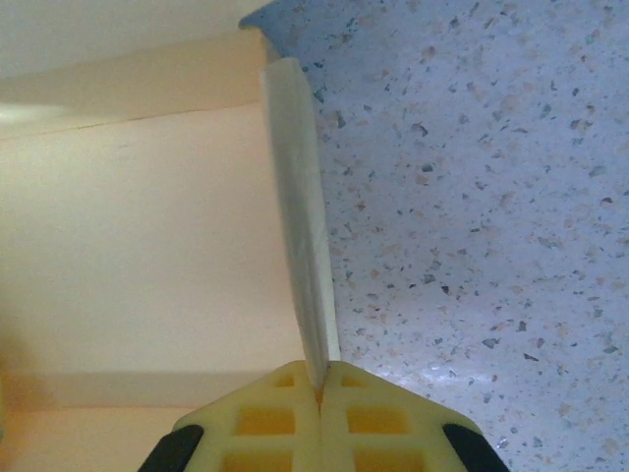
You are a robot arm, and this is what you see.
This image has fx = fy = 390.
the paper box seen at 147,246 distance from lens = 11.5 cm
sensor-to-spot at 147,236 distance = 11.5 cm
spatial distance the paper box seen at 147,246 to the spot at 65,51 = 5.7 cm
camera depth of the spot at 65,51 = 10.3 cm
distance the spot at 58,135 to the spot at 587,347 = 16.3 cm
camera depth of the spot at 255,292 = 11.6 cm
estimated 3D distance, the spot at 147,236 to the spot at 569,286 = 12.2 cm
